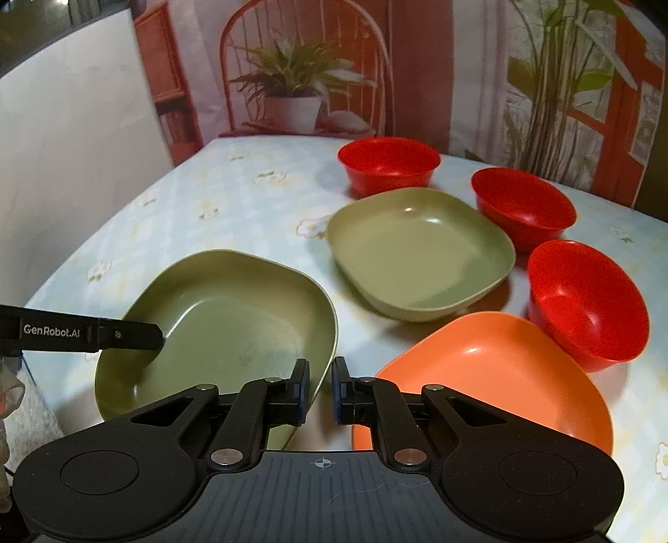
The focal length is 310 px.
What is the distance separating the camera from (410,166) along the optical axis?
1.171ft

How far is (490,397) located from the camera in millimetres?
171

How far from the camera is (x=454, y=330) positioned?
18.3 centimetres

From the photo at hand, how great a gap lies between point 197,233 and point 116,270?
0.116 m

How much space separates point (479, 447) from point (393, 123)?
60.9 cm

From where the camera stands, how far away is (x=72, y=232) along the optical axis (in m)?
0.871

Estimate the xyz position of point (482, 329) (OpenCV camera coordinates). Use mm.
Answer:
(106, 25, 186)

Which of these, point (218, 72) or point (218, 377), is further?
point (218, 72)

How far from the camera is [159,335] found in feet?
0.596

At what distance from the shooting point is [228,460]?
54 mm

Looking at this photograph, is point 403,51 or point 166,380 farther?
point 403,51

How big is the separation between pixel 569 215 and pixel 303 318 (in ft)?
0.914

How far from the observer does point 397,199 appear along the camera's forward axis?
302 mm

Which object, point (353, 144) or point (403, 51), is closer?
point (353, 144)

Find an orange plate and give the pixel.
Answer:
(497,372)

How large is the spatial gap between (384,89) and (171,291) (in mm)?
523

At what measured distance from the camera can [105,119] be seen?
2.484 feet

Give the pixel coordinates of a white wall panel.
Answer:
(63, 138)

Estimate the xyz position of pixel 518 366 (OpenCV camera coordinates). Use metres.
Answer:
(0.132, 0.049, 0.175)
